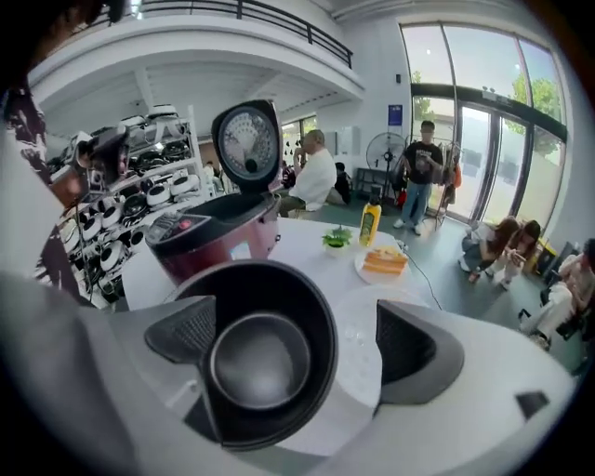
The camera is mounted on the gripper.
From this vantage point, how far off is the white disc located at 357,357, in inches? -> 7 inches
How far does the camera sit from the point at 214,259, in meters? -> 0.24 meters
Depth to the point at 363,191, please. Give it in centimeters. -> 313 centimeters
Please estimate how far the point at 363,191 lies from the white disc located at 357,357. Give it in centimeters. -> 353 centimeters
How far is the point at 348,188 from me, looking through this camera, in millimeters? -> 2613 millimeters
